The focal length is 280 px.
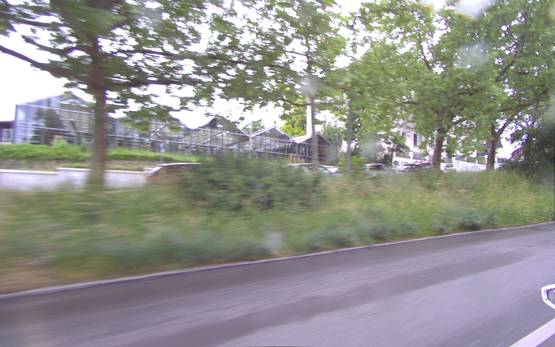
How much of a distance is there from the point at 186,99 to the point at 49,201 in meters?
3.58

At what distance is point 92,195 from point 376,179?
10356mm

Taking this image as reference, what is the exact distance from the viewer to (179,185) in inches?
296

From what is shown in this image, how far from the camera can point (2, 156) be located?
18217 mm

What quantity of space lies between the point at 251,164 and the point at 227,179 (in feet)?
2.25

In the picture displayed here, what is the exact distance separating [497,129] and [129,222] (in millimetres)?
25607

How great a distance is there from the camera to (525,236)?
8088 millimetres

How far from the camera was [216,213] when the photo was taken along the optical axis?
609 cm

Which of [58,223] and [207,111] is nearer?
[58,223]

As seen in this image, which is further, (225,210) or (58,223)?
(225,210)

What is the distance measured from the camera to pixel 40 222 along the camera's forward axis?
14.8ft

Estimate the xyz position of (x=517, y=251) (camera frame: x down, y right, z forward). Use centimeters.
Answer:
(160, 523, 626)

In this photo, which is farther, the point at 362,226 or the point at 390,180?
the point at 390,180

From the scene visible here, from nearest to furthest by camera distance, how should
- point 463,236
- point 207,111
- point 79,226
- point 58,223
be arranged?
point 58,223, point 79,226, point 463,236, point 207,111

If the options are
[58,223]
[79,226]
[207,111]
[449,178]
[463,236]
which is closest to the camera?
[58,223]

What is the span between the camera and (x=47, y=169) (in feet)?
56.7

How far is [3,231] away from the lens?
445cm

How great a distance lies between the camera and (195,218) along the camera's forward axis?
616cm

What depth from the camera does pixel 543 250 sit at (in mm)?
6321

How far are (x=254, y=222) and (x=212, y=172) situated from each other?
158 centimetres

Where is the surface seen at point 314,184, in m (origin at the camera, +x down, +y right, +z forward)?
(0.27, 1.06, 8.65)

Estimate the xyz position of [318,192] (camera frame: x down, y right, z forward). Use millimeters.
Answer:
(501, 1168, 8671)

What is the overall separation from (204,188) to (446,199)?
896 cm
